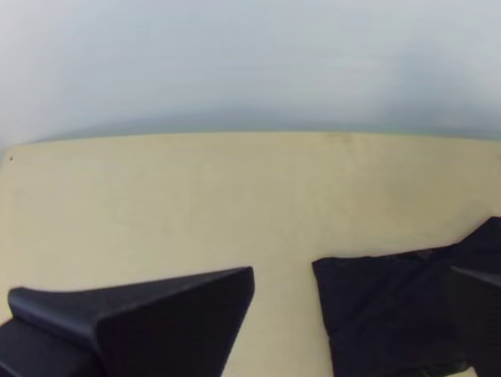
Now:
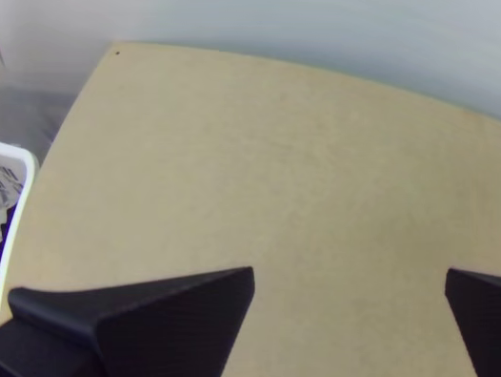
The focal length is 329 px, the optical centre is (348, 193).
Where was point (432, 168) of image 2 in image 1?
[295, 209]
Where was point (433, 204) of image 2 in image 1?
[299, 248]
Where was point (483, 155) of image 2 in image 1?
[356, 177]
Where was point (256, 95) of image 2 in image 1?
[121, 177]
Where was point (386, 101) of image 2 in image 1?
[242, 149]
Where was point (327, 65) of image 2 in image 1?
[185, 124]
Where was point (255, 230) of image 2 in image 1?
hidden
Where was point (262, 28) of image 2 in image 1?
[116, 107]
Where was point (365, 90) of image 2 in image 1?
[221, 142]
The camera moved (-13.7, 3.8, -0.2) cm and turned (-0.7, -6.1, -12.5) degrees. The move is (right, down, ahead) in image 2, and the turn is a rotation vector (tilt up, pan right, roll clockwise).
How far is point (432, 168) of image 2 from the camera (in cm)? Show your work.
Match in image 1: (295, 209)
Lens distortion: small
Corrected for the turn = (295, 209) rotated by (0.7, 6.1, 12.5) degrees = (328, 197)
Disparity in x = 328 - 432 = -104 px
Pixels from centre = 328 - 348 = -20 px
Depth = (focal length * move right - pixels from centre * move ahead) / disparity = (329 * (-13.7) - (-20) * (-0.2)) / (-104) = (-4507.3 - 4) / (-104) = -4511.3 / (-104) = 43.4 cm
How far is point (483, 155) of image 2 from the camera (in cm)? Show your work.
Match in image 1: (356, 177)
Lens distortion: too large to triangulate
Depth by eye ~ 46.2 cm
